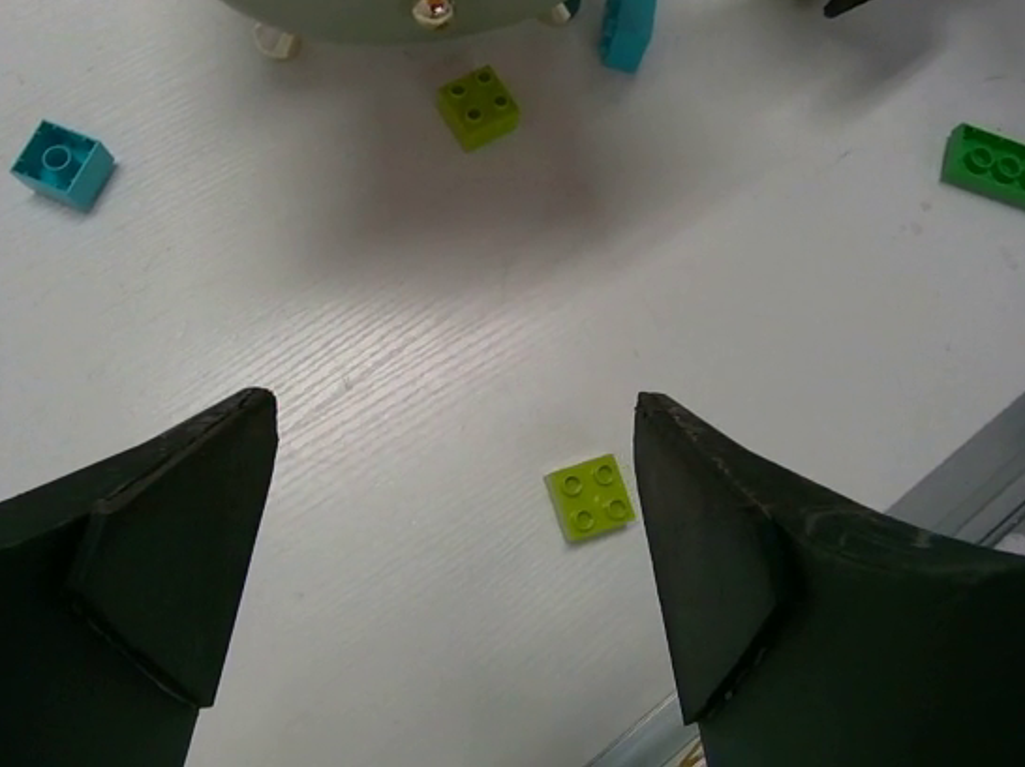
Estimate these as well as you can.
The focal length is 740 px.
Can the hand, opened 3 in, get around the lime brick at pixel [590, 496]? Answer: yes
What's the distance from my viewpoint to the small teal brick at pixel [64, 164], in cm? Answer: It's 35.4 cm away.
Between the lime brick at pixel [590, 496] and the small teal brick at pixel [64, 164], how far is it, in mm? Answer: ~296 mm
